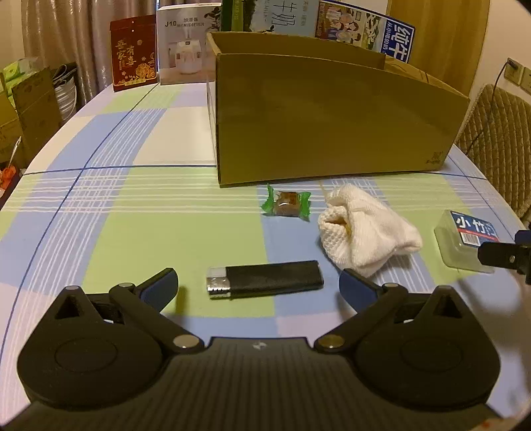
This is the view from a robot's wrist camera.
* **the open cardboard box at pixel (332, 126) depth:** 21.9 centimeters.
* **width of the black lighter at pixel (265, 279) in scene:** 2.3 centimeters.
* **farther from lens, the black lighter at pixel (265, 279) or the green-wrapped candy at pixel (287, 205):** The green-wrapped candy.
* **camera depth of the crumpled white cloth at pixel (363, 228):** 15.0 centimeters.
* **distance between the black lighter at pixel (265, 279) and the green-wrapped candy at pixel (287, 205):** 7.6 centimeters.
